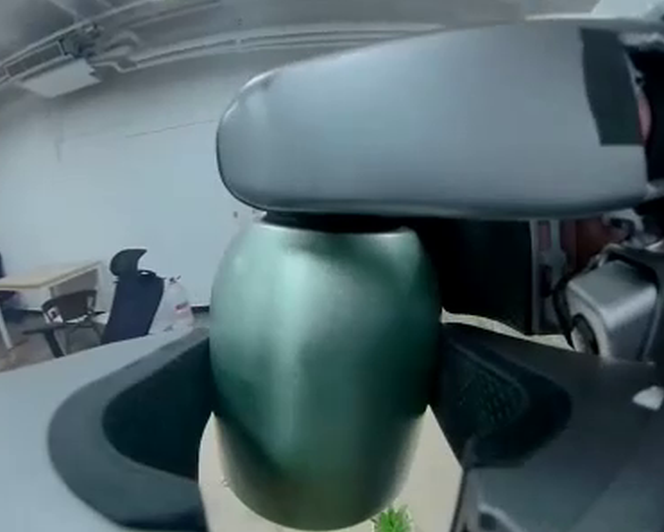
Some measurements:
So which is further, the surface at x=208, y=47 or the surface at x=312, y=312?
That would be the surface at x=208, y=47.
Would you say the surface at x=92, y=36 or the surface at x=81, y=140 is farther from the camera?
The surface at x=81, y=140 is more distant.
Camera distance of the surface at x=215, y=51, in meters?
Its depth is about 1.9 m.
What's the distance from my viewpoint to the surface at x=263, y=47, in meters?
About 2.0 m from the camera.
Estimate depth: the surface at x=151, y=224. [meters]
The surface at x=151, y=224 sits about 2.7 m away.
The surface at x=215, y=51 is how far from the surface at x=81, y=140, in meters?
About 2.1 m apart.
